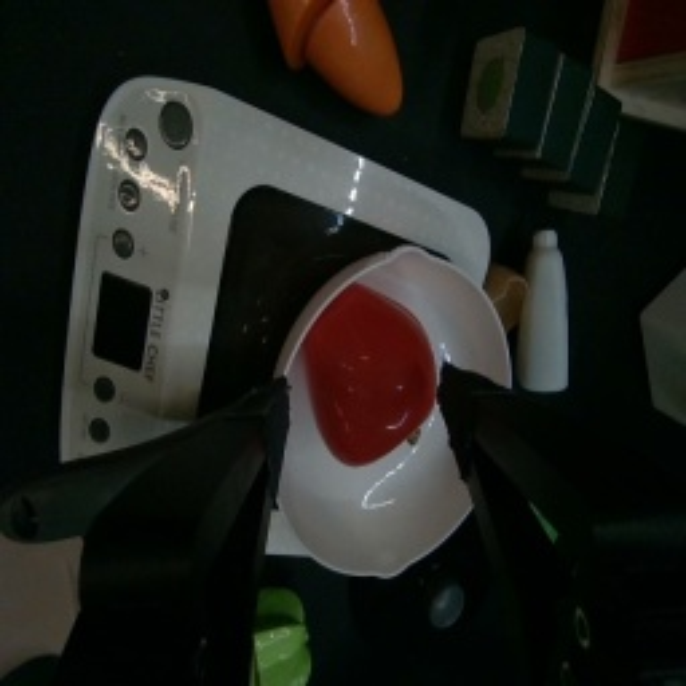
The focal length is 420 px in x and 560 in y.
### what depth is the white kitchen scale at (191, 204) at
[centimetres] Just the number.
17.3

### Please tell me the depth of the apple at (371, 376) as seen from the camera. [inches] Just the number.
6.7

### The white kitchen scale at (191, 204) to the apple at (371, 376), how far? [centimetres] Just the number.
9.1

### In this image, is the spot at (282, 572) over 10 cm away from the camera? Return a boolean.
true

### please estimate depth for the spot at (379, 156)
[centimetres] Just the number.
20.7

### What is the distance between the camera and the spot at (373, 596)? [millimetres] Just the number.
267

